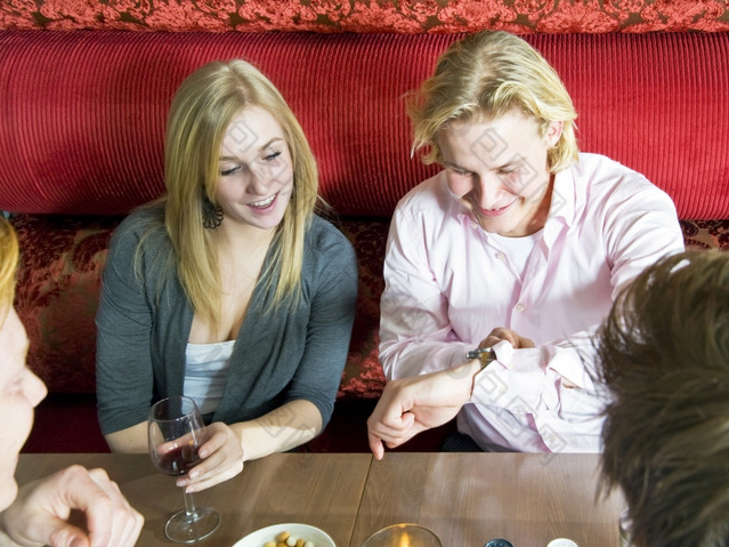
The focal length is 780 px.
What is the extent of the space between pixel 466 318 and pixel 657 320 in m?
1.04

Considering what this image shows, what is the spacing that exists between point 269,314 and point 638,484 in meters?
1.22

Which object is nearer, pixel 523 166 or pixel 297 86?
pixel 523 166

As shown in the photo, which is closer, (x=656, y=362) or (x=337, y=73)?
(x=656, y=362)

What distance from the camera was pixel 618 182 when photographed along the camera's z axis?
1.58 m

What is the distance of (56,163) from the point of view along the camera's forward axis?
2.10 meters

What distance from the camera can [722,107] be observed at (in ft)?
5.90

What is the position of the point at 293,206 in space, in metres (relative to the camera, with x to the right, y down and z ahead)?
(-0.16, -0.15, 1.77)

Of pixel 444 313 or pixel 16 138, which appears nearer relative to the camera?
pixel 444 313

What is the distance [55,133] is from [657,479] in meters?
1.86

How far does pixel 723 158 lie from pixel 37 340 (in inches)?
74.4

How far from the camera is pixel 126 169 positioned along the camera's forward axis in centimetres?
206

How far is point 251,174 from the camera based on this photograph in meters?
1.65

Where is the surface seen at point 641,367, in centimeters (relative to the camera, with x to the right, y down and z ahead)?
(23, 8, 65)

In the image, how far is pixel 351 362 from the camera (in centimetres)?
211

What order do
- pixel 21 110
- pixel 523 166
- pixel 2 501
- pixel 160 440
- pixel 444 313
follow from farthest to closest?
pixel 21 110, pixel 444 313, pixel 523 166, pixel 160 440, pixel 2 501

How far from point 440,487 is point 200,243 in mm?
822

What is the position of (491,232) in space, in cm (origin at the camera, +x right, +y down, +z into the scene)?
(27, -9, 164)

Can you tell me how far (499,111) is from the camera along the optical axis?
1436mm

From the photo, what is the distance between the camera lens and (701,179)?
185 centimetres

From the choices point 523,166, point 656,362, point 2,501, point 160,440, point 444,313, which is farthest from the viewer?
point 444,313

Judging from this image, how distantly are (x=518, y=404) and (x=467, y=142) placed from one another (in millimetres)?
510

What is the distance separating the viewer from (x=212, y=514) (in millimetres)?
1216
